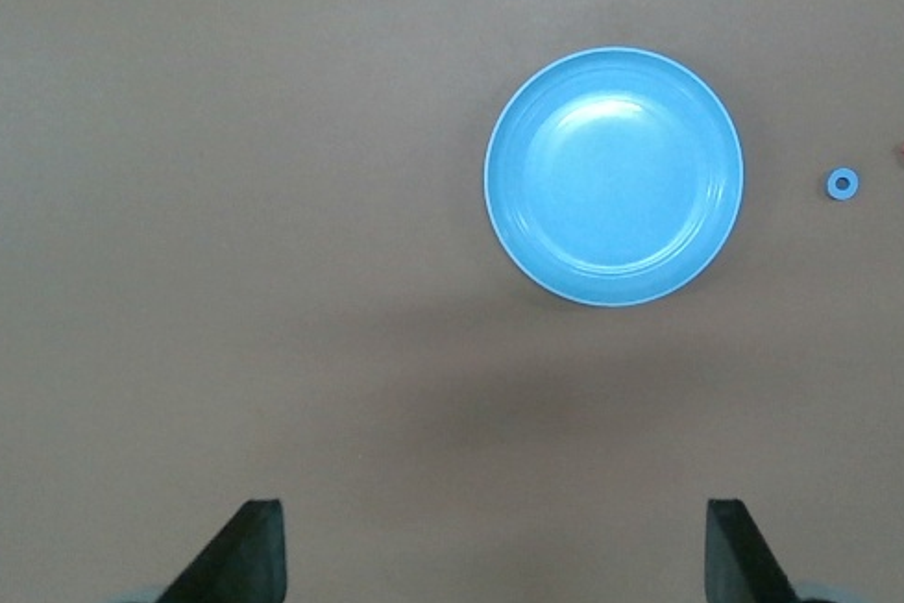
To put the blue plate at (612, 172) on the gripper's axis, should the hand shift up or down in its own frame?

Up

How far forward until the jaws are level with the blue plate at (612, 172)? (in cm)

41.0cm

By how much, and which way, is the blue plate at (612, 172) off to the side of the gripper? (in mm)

Right 65mm

